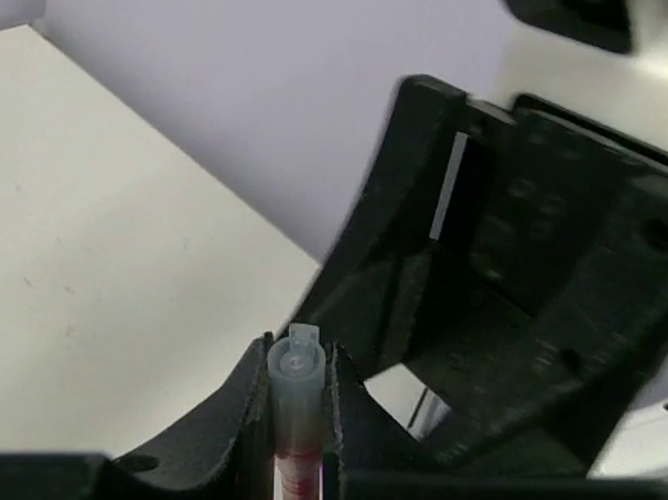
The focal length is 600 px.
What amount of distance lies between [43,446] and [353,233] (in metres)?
0.423

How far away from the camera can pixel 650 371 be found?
0.441 feet

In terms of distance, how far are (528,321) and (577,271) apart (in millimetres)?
37

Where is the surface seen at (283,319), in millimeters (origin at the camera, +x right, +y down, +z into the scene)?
(-59, 82, 696)

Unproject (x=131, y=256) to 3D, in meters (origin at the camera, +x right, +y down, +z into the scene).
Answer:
(-0.218, 0.007, 0.642)

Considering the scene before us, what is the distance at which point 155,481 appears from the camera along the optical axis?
0.209 ft

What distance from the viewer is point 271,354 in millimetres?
123

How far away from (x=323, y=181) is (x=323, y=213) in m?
0.046

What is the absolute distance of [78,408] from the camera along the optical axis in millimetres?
511

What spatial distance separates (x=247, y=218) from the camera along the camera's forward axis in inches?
30.33

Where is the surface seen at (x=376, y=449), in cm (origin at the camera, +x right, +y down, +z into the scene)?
(0.6, 2.8, 8.1)

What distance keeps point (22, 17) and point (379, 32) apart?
48.1cm

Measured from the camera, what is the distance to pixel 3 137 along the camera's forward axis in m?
0.654

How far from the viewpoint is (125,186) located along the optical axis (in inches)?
27.58

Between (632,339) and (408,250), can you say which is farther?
(408,250)

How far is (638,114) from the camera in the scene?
0.479 feet

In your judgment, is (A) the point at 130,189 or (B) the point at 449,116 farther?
(A) the point at 130,189

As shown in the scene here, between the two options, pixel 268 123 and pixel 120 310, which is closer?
pixel 120 310

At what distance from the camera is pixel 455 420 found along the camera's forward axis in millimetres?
141

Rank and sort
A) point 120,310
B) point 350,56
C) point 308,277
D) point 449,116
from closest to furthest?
point 449,116 → point 120,310 → point 350,56 → point 308,277

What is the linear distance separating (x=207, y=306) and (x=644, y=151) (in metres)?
0.556

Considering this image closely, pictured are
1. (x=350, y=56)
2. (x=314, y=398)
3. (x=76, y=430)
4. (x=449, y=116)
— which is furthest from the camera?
(x=350, y=56)

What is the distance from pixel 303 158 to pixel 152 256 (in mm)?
231
